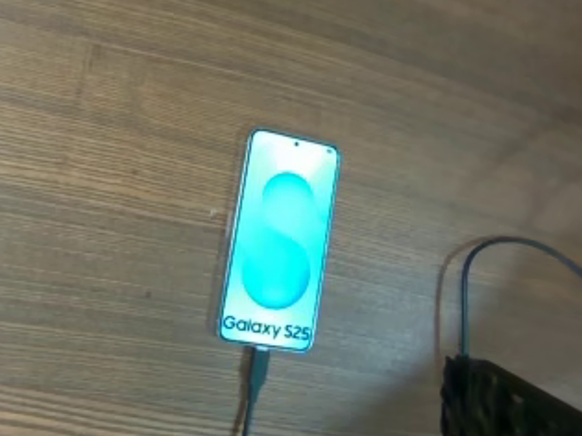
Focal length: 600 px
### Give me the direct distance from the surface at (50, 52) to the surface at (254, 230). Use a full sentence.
From the surface at (50, 52) to the surface at (254, 230) it is 18.0 centimeters.

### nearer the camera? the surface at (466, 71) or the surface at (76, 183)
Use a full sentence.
In the depth comparison of the surface at (466, 71) and the surface at (76, 183), the closer one is the surface at (76, 183).

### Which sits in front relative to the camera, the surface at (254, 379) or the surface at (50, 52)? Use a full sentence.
Depth-wise, of the surface at (254, 379) and the surface at (50, 52), the nearer is the surface at (50, 52).

